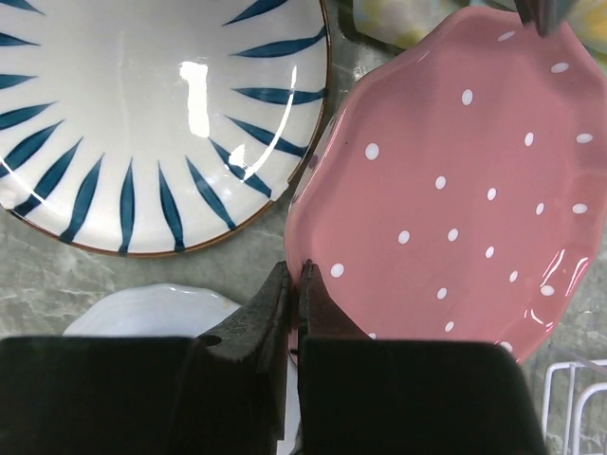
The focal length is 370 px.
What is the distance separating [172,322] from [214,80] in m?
0.137

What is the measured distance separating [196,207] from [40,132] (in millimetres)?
92

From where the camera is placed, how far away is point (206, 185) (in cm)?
20.5

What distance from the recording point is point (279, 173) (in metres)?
0.202

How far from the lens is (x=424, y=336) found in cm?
19.2

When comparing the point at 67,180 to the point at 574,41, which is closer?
the point at 574,41

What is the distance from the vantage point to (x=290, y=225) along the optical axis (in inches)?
5.21

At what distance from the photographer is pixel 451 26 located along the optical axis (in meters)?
0.134

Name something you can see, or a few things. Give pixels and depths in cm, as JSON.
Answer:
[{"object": "pink plate", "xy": [455, 190], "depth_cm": 17.1}]

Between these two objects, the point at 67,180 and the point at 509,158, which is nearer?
the point at 509,158

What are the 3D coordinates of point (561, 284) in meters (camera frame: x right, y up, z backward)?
(0.144, -0.034, -0.213)

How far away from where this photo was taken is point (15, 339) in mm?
34

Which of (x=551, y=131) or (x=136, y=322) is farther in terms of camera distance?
(x=136, y=322)

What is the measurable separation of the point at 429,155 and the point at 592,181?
4.37 inches

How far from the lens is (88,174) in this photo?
202 mm

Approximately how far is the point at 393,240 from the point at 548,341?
0.161 m

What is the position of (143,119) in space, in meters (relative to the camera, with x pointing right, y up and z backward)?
(-0.091, 0.057, -0.201)

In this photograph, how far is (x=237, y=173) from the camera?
8.06 inches
